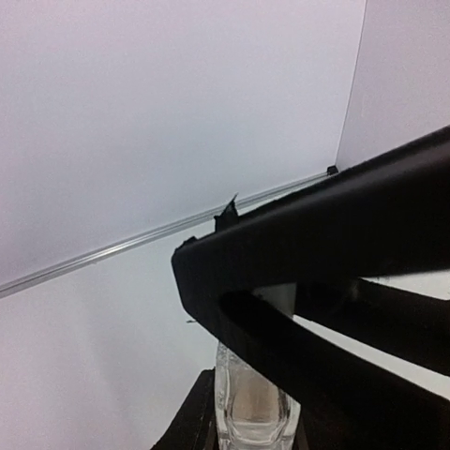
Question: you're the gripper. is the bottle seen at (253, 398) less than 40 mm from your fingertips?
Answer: yes

